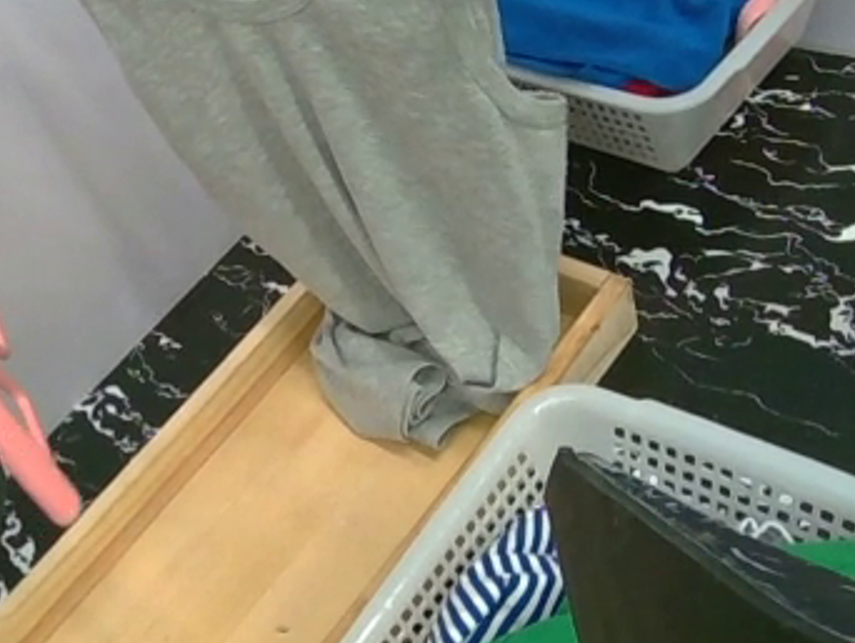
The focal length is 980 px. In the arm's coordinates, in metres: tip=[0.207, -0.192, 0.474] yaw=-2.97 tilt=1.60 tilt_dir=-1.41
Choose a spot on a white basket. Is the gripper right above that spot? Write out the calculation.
White basket: pixel (738, 479)
Where the gripper would land: below the image
Error right in the image ≈ 0.119 m
Error up in the image ≈ 0.204 m
Image right, in the arm's axes = (cos(yaw), sin(yaw)) = (cos(-2.97), sin(-2.97)) = (-0.985, -0.171)
Image up, in the arm's axes = (-sin(yaw), cos(yaw)) = (0.171, -0.985)
Move = error right × image right + error up × image up = 0.119 × (-0.985, -0.171) + 0.204 × (0.171, -0.985) = (-0.082, -0.221) m
Goal = tip + move = (0.207, -0.192) + (-0.082, -0.221) = (0.125, -0.413) m
Distance to move = √((-0.082)² + (-0.221)²) = 0.236 m
Lined up (within 0.02 m)? 0.236 ≥ 0.02, so no
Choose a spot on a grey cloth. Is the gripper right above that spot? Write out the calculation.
Grey cloth: pixel (306, 41)
Where the gripper would land: below the image
Error right in the image ≈ -0.044 m
Error up in the image ≈ 0.387 m
Image right, in the arm's axes = (cos(yaw), sin(yaw)) = (cos(-2.97), sin(-2.97)) = (-0.985, -0.171)
Image up, in the arm's axes = (-sin(yaw), cos(yaw)) = (0.171, -0.985)
Move = error right × image right + error up × image up = -0.044 × (-0.985, -0.171) + 0.387 × (0.171, -0.985) = (0.110, -0.374) m
Goal = tip + move = (0.207, -0.192) + (0.110, -0.374) = (0.317, -0.566) m
Distance to move = √(0.110² + (-0.374)²) = 0.390 m
Lined up (within 0.02 m)? 0.390 ≥ 0.02, so no
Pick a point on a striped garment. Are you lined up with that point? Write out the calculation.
Striped garment: pixel (511, 586)
Where the gripper would land: below the image
Error right in the image ≈ -0.005 m
Error up in the image ≈ 0.155 m
Image right, in the arm's axes = (cos(yaw), sin(yaw)) = (cos(-2.97), sin(-2.97)) = (-0.985, -0.171)
Image up, in the arm's axes = (-sin(yaw), cos(yaw)) = (0.171, -0.985)
Move = error right × image right + error up × image up = -0.005 × (-0.985, -0.171) + 0.155 × (0.171, -0.985) = (0.031, -0.152) m
Goal = tip + move = (0.207, -0.192) + (0.031, -0.152) = (0.238, -0.344) m
Distance to move = √(0.031² + (-0.152)²) = 0.155 m
Lined up (within 0.02 m)? 0.155 ≥ 0.02, so no
